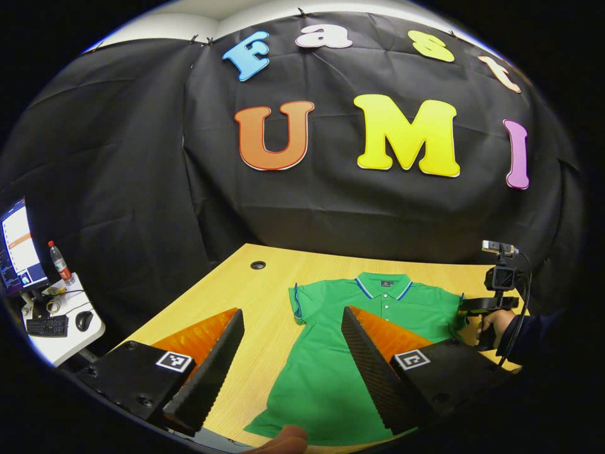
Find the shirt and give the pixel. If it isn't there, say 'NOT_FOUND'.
(344, 355)
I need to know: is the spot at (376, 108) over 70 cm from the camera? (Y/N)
N
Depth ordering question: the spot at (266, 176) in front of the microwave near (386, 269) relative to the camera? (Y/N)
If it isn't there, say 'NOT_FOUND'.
NOT_FOUND
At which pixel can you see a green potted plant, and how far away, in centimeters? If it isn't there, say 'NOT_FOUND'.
NOT_FOUND
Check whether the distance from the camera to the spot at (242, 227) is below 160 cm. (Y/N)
Y
